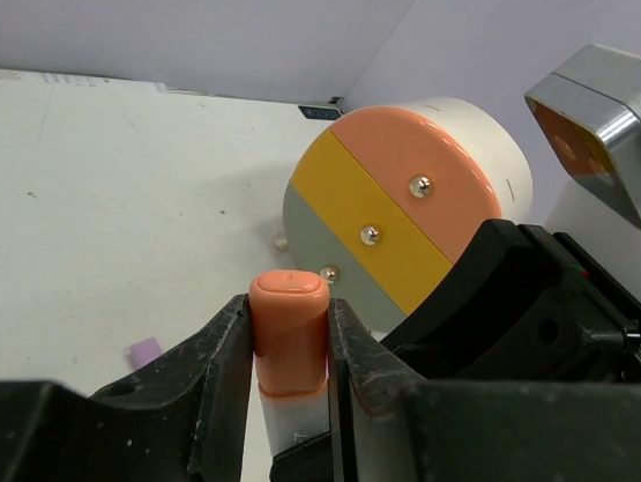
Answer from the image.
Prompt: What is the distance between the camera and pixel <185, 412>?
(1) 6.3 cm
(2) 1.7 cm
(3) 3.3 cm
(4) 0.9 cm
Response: (1)

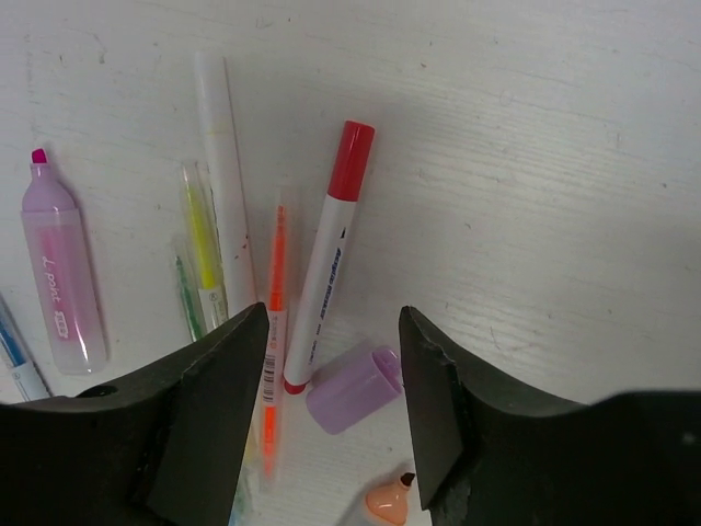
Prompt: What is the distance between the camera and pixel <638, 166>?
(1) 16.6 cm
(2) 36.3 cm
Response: (1)

